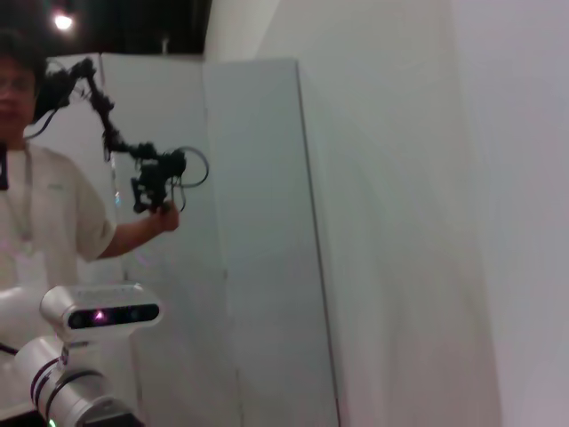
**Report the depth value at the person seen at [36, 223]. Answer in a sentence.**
Its depth is about 1.20 m.

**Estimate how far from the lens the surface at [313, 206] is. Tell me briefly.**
2.09 m.

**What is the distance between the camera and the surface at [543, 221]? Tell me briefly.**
Looks like 0.66 m.

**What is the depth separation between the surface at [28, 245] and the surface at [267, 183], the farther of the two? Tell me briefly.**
Roughly 0.89 m farther from the camera.

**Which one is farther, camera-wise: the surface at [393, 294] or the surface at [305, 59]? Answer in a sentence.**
The surface at [305, 59], it's more distant.

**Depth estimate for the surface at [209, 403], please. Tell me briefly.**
Estimated at 2.03 m.

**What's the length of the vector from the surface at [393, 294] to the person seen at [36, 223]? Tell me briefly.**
0.90 m

